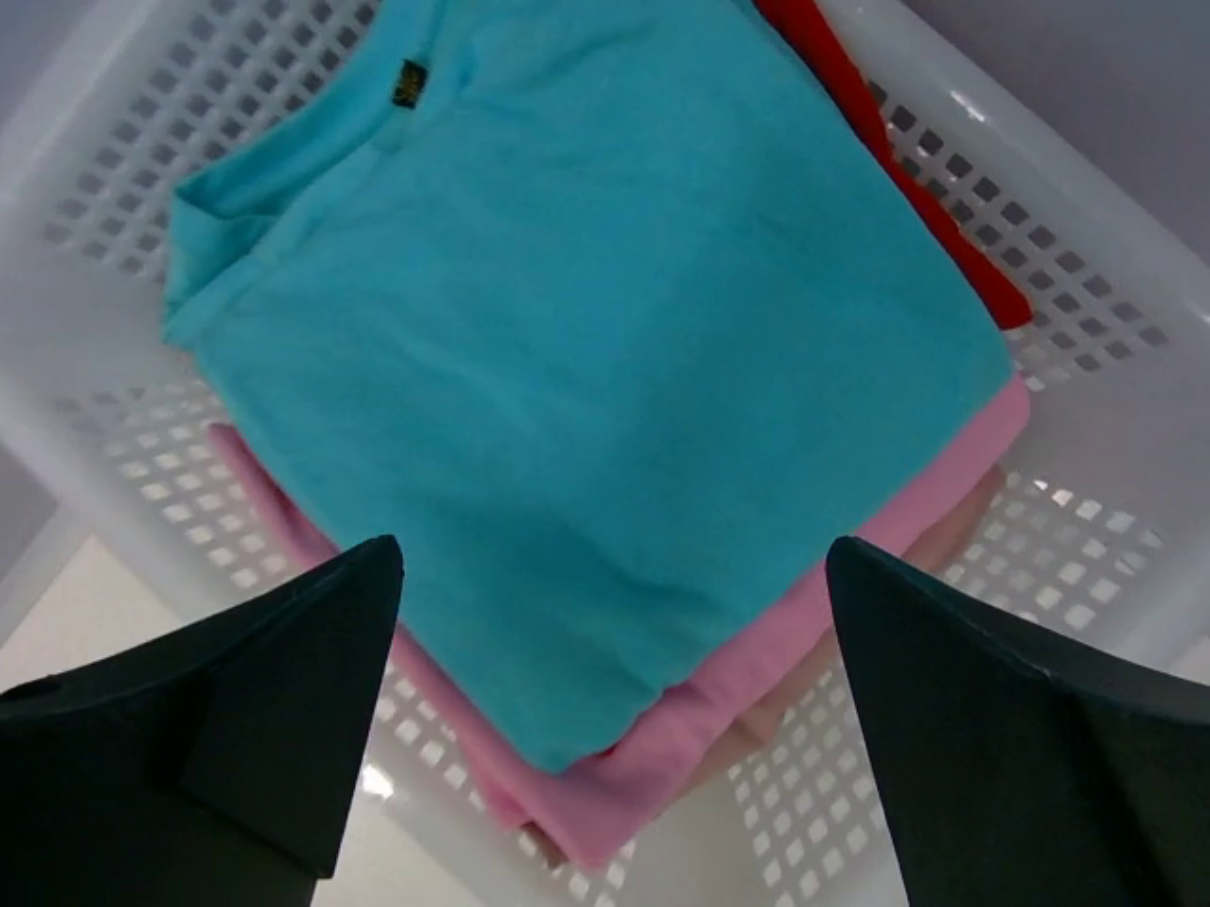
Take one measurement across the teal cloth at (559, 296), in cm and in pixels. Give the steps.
Actual span ≈ 22.8 cm
Edges: (352, 61), (802, 571)
Span in pixels = √((802 − 352)² + (571 − 61)²) = 680 px
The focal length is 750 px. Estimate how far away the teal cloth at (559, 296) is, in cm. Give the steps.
Distance from the camera = focal length × actual span ÷ span in pixels = 750 × 22.8 ÷ 680 = 25.1 cm
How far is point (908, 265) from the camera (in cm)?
21.9
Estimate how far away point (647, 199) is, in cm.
22.1
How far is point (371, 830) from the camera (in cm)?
33.7
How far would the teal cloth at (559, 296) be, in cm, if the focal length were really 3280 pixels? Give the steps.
Distance from the camera = focal length × actual span ÷ span in pixels = 3280 × 22.8 ÷ 680 = 110.0 cm
